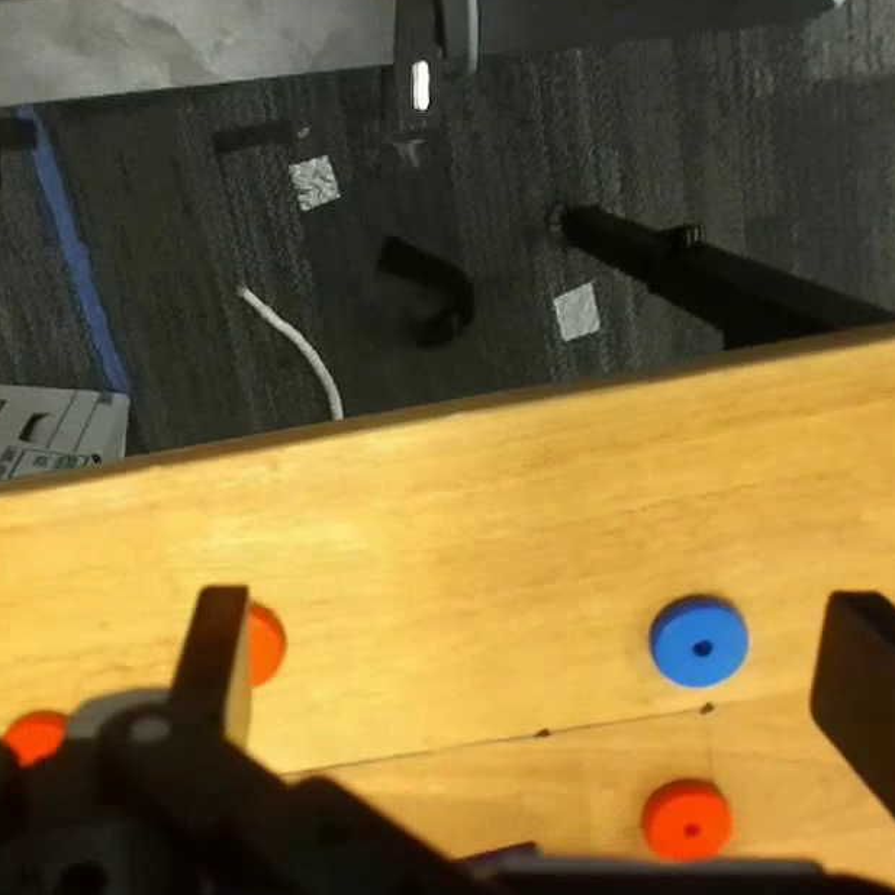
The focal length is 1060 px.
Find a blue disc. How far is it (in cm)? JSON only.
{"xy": [699, 630], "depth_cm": 41.5}
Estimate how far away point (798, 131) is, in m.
1.195
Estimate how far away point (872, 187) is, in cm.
121.8
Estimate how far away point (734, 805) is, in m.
0.456
